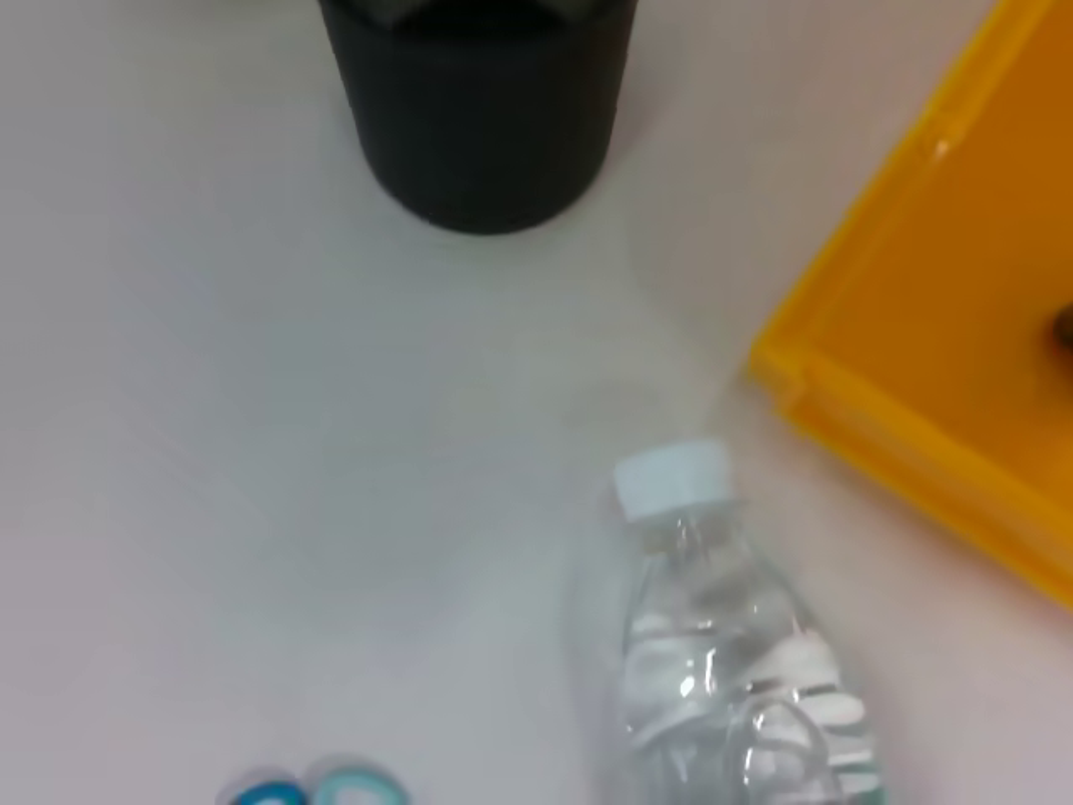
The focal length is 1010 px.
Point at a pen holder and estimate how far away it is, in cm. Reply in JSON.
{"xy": [478, 101], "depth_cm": 23.2}
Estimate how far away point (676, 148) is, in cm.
32.3
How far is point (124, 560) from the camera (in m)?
0.288
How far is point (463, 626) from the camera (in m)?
0.287
